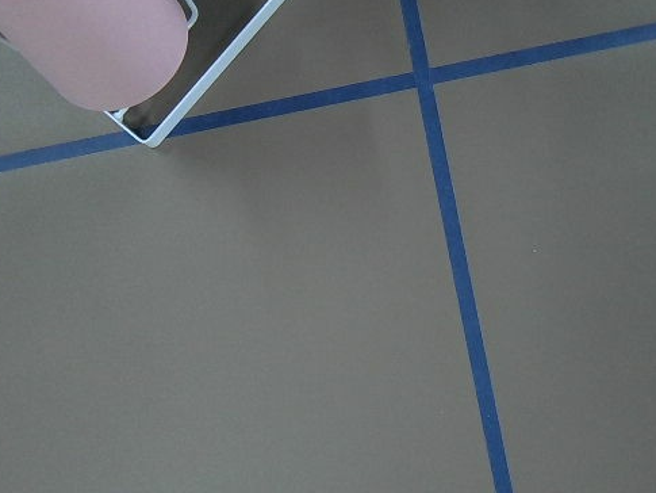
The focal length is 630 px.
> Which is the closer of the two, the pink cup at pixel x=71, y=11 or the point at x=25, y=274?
The pink cup at pixel x=71, y=11.
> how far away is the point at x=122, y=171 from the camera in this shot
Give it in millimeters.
397mm.
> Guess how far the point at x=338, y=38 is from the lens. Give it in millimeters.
386mm.
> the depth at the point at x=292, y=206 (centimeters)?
38.4cm.
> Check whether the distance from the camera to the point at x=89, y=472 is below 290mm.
No.
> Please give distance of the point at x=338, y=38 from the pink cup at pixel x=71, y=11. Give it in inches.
6.4in.
